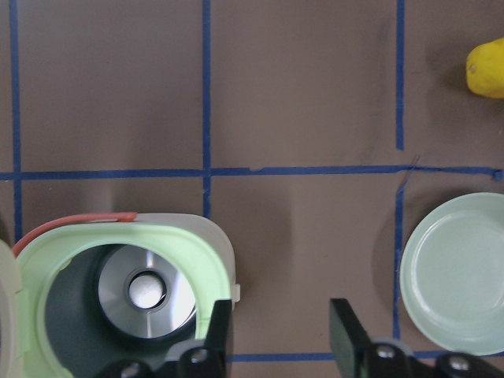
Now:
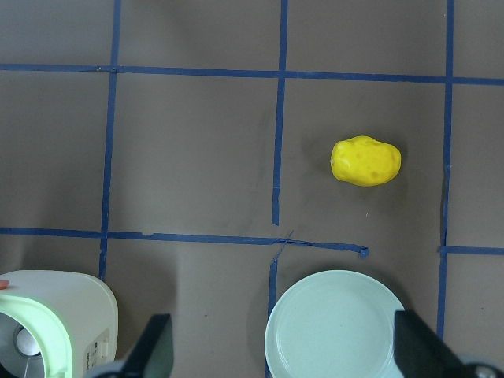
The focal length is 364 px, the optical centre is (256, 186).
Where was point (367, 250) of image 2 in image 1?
[501, 172]
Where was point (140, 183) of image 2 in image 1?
[244, 112]
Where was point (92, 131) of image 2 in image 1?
[184, 54]
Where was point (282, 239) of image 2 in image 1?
[408, 166]
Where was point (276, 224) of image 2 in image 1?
[401, 148]
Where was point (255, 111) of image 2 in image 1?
[372, 21]
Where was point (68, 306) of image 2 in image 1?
[210, 239]
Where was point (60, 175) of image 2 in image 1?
[150, 107]
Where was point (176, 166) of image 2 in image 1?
[283, 89]
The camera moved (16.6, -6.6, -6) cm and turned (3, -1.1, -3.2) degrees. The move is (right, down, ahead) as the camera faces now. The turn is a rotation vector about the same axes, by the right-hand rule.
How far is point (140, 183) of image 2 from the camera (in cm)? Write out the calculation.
In image 1: (244, 112)
Lens distortion: small
With the camera's turn undone = (244, 112) rotated by (-3, 1.1, 3.2) degrees = (255, 131)
Shift in x = 255 - 140 = 115 px
Pixels from centre = 255 - 256 = -1 px
Depth = (focal length * move right - pixels from centre * move ahead) / shift = (364 * 16.6 - (-1) * (-6)) / 115 = (6042.4 - 6) / 115 = 6036.4 / 115 = 52.5 cm
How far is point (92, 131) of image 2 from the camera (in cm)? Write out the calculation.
In image 1: (184, 54)
Lens distortion: small
With the camera's turn undone = (184, 54) rotated by (-3, 1.1, 3.2) degrees = (199, 72)
Shift in x = 199 - 92 = 107 px
Pixels from centre = 199 - 256 = -57 px
Depth = (focal length * move right - pixels from centre * move ahead) / shift = (364 * 16.6 - (-57) * (-6)) / 107 = (6042.4 - 342) / 107 = 5700.4 / 107 = 53.3 cm
